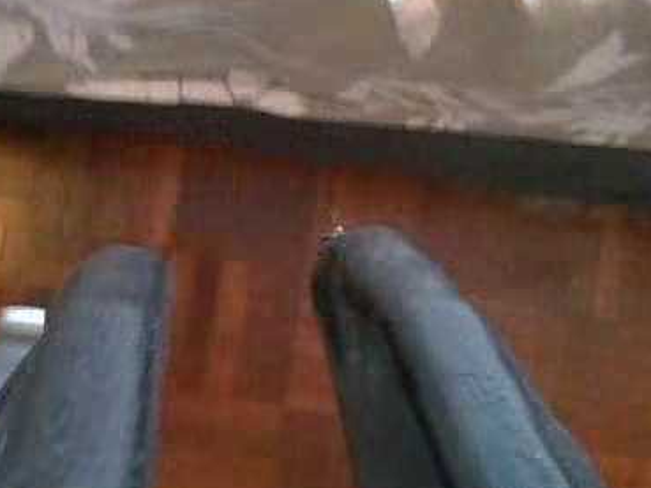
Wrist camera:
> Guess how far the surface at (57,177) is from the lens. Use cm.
68.1
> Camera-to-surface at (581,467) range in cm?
6.5
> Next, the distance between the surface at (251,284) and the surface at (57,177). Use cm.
22.3
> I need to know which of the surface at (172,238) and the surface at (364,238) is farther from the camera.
surface at (172,238)
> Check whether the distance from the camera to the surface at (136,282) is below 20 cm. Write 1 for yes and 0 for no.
1
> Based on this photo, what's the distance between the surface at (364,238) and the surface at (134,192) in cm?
63.8
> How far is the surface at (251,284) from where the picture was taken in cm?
73.0
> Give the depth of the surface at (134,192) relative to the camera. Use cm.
70.2
